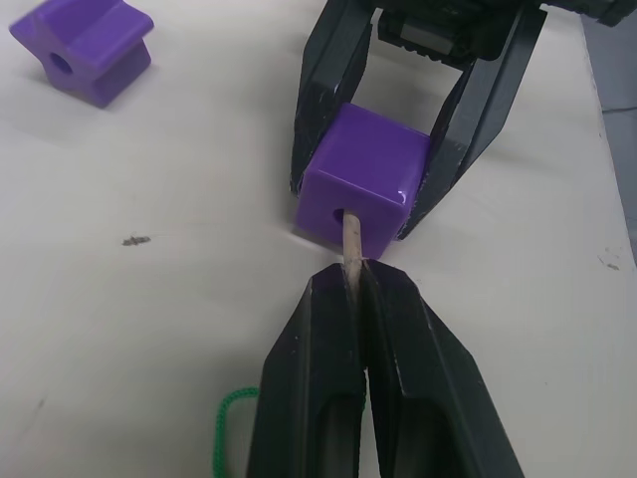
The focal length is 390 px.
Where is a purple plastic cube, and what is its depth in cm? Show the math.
Location: (365, 171)
Endpoints: (310, 160), (413, 202)
Size in pixels = √((413 − 310)² + (202 − 160)²) = 111 px
Physical size ≈ 2.9 cm
Distance = focal length × physical size ÷ size in pixels = 390 × 2.9 ÷ 111 = 10.2 cm
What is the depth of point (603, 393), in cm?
11.3
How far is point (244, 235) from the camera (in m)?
0.121
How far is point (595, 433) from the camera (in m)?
0.107
